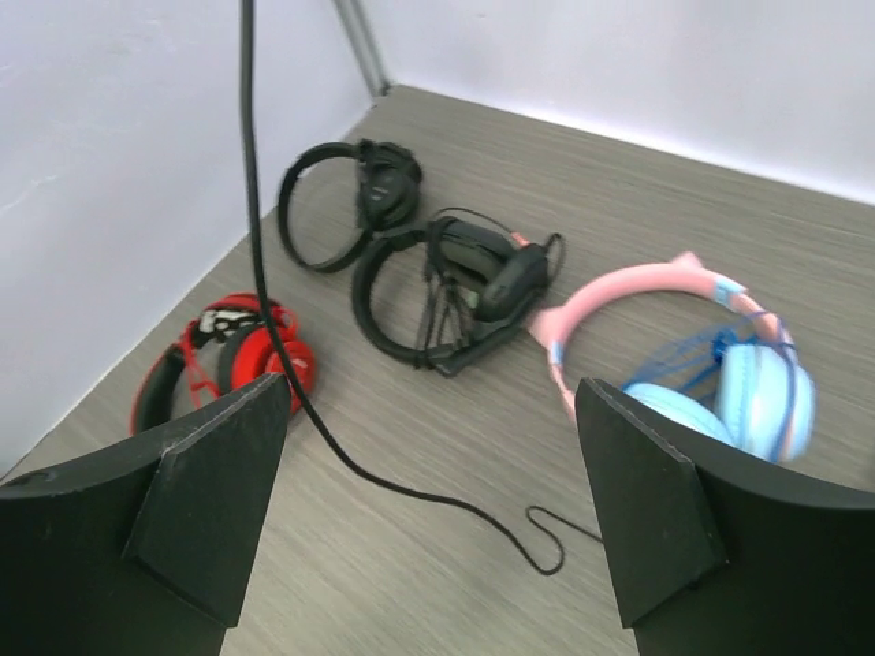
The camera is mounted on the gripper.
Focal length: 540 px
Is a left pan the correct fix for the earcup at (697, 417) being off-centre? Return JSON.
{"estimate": "no"}
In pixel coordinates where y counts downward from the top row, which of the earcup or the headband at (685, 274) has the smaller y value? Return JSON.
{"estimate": "the headband"}
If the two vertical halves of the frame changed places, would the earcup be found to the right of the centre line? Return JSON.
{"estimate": "no"}
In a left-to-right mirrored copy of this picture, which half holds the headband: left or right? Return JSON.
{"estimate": "left"}
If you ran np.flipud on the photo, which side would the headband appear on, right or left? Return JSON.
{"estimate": "right"}
